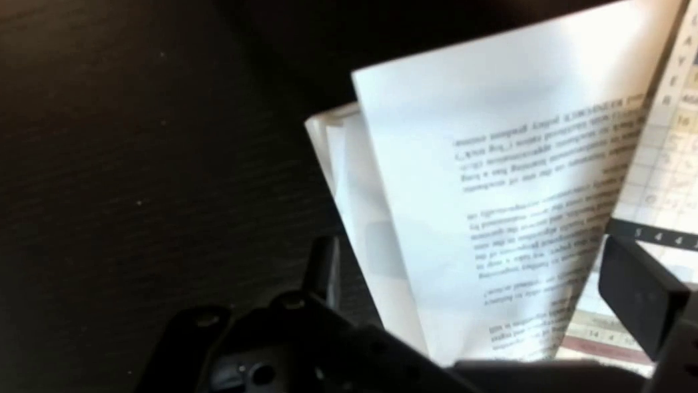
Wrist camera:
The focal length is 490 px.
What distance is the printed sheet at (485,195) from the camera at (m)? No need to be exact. 0.16
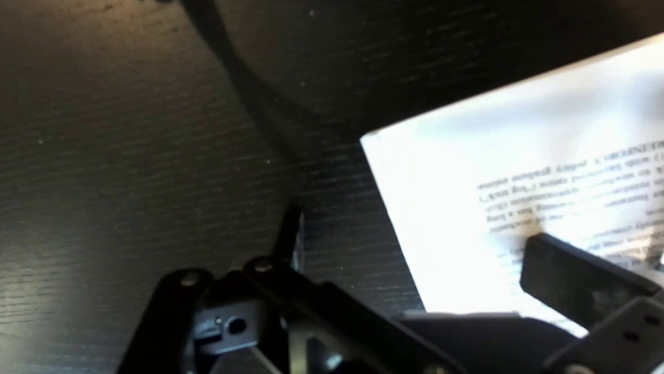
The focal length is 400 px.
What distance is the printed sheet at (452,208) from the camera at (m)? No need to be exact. 0.14
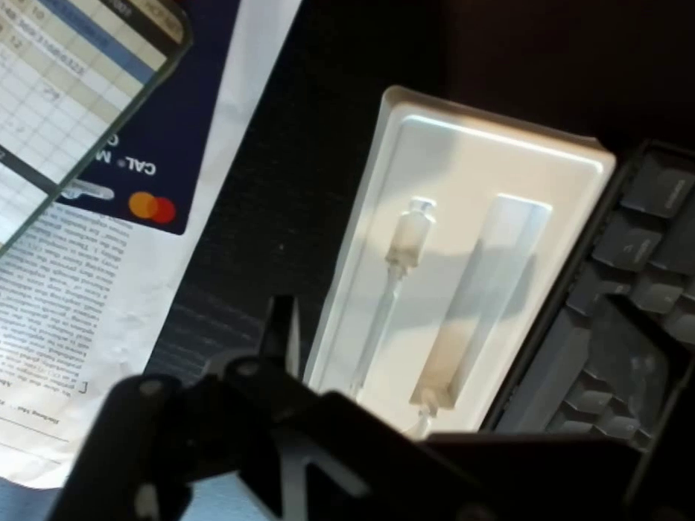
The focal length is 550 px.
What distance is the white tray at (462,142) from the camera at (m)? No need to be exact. 0.20
